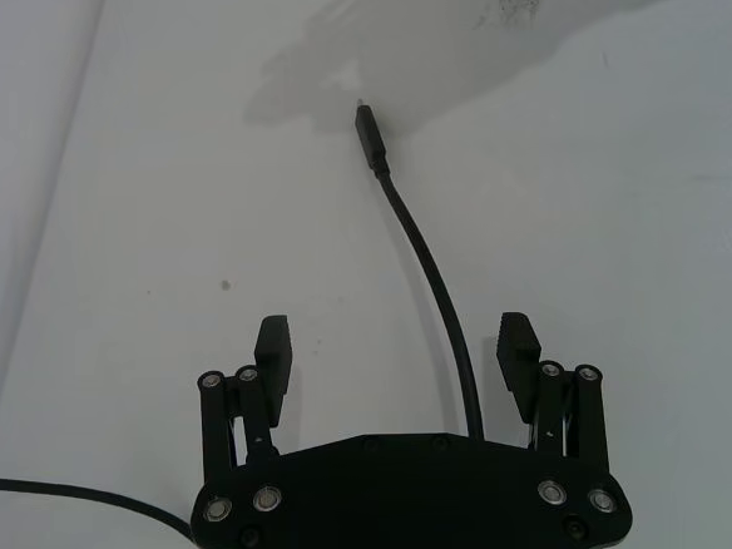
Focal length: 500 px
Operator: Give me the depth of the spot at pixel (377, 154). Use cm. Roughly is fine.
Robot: The camera is 23 centimeters from the spot at pixel (377, 154).
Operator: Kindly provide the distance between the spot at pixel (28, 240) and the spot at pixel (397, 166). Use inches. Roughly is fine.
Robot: Straight line: 11 inches.
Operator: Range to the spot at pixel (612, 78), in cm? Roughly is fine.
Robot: About 21 centimeters from the camera.
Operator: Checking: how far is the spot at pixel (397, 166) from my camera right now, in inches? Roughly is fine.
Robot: The spot at pixel (397, 166) sits about 9 inches away.
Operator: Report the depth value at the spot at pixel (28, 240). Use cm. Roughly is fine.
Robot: The spot at pixel (28, 240) sits about 35 centimeters away.
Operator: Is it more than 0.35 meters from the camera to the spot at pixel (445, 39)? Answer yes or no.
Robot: No.
